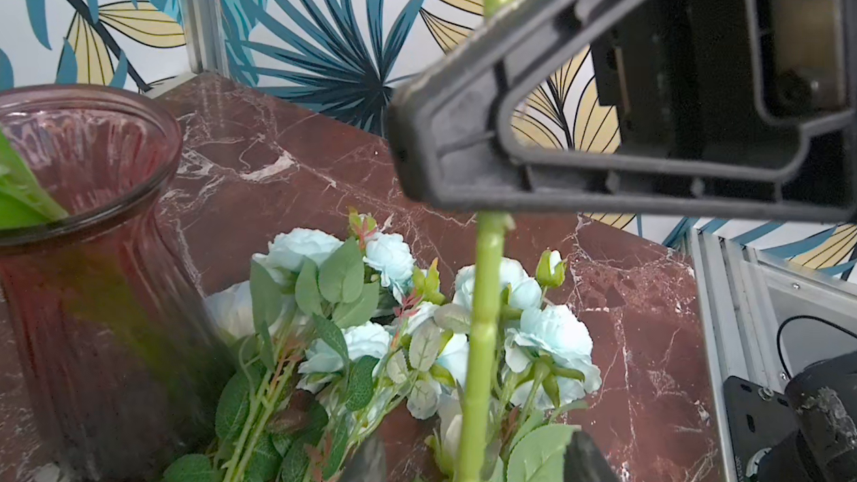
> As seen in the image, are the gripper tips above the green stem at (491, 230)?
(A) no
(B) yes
A
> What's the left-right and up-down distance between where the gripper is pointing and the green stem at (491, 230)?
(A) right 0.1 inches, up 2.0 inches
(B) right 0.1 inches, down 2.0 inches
A
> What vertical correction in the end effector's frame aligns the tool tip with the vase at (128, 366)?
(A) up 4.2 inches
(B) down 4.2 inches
B
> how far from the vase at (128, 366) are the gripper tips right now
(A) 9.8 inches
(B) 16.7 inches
A
